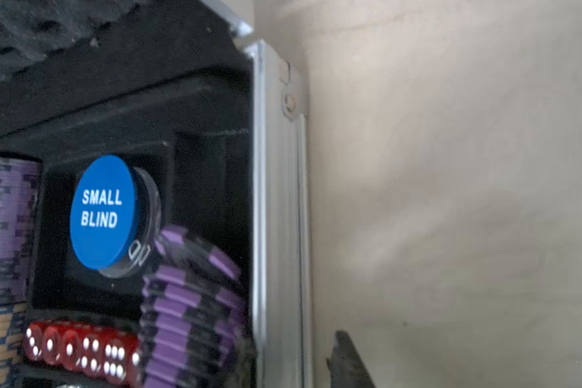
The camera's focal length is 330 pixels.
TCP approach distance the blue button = 0.064 metres.
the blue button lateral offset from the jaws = Left: 0.085 metres.
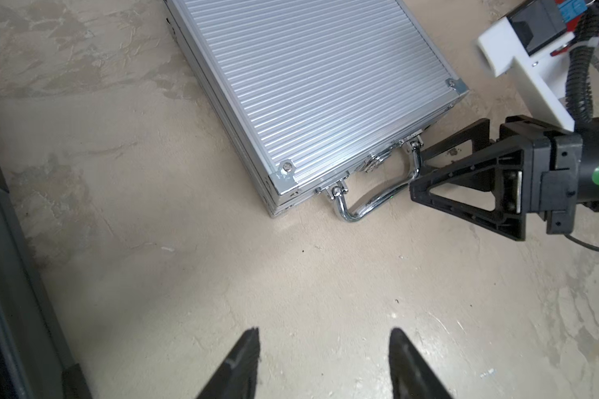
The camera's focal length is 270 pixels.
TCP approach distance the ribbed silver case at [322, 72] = 0.170 metres.
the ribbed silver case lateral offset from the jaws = Left: 0.003 metres.
